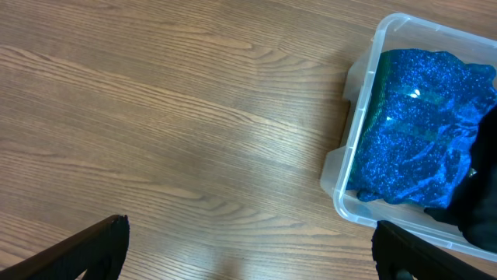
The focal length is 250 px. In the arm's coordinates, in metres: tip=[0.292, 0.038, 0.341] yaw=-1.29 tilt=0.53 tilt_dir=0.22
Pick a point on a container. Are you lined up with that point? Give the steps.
Container: pixel (404, 31)
Going straight down, the gripper lands at: (241, 173)
Gap right in the picture ≈ 0.217 m
Gap up in the picture ≈ 0.200 m
Picture right, in the arm's axes = (cos(yaw), sin(yaw)) = (cos(-1.29), sin(-1.29)) = (0.277, -0.961)
Picture up, in the arm's axes = (-sin(yaw), cos(yaw)) = (0.961, 0.277)
Move = gap right * picture right + gap up * picture up = 0.217 * (0.277, -0.961) + 0.200 * (0.961, 0.277) = (0.252, -0.153) m
New position = tip + move = (0.292, 0.038) + (0.252, -0.153) = (0.544, -0.115) m
Length of the move = sqrt(0.252^2 + (-0.153)^2) = 0.295 m
Lined up (within 0.02 m)? 0.295 >= 0.02, so no
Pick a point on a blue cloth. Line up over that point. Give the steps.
Blue cloth: pixel (433, 93)
Going straight down, the gripper lands at: (241, 173)
Gap right in the picture ≈ 0.246 m
Gap up in the picture ≈ 0.112 m
Picture right, in the arm's axes = (cos(yaw), sin(yaw)) = (cos(-1.29), sin(-1.29)) = (0.277, -0.961)
Picture up, in the arm's axes = (-sin(yaw), cos(yaw)) = (0.961, 0.277)
Move = gap right * picture right + gap up * picture up = 0.246 * (0.277, -0.961) + 0.112 * (0.961, 0.277) = (0.176, -0.205) m
New position = tip + move = (0.292, 0.038) + (0.176, -0.205) = (0.468, -0.167) m
Length of the move = sqrt(0.176^2 + (-0.205)^2) = 0.270 m
Already lined up (within 0.02 m)? 0.270 >= 0.02, so no
